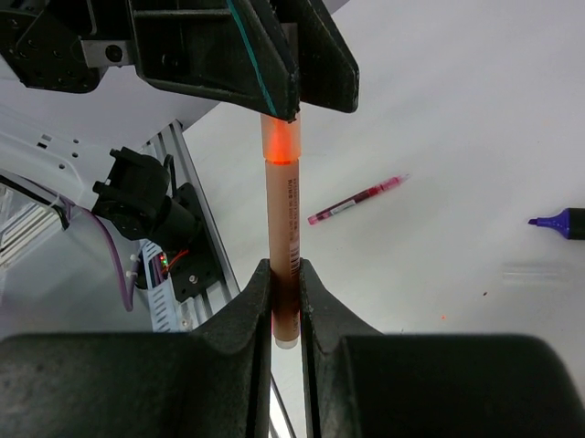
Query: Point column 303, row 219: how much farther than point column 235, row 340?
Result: about 36.2 cm
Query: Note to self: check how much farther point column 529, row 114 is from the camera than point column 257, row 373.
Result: about 28.6 cm
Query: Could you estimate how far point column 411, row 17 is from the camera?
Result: about 52.8 cm
